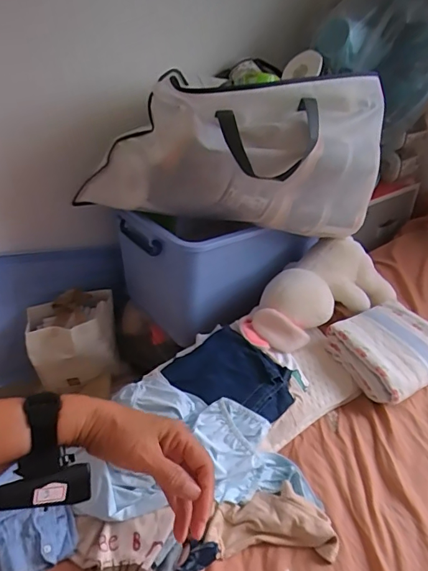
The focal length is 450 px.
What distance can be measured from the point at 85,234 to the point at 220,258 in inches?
13.46

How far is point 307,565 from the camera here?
664mm

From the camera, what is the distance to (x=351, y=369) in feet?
2.955

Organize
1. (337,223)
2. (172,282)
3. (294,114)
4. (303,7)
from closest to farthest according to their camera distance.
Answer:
(294,114), (337,223), (172,282), (303,7)

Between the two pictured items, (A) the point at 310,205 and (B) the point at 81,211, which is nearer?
(A) the point at 310,205

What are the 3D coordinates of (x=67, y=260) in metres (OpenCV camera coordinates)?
(-0.388, -0.067, 1.177)

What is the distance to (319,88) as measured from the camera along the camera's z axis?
33.67 inches

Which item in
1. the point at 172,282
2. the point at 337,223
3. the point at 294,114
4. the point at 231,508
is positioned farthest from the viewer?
the point at 172,282

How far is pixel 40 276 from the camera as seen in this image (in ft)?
3.698

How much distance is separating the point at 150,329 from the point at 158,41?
65.7 cm

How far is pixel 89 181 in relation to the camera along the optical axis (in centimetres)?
96.9

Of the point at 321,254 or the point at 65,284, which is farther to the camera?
the point at 65,284

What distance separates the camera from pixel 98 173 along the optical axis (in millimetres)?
963

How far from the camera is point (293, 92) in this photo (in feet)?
2.712

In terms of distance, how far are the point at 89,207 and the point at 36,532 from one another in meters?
0.636

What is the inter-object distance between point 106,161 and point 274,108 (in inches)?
15.35

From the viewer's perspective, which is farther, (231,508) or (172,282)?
(172,282)

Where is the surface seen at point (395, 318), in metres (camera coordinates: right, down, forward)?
(0.390, 0.070, 0.958)

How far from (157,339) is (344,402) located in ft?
1.576

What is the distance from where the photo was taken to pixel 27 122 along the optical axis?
2.395 feet

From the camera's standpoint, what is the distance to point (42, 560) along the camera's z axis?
647 millimetres

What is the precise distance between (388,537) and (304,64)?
3.241 feet

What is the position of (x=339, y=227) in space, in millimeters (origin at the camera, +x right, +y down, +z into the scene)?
(276, -127, 979)
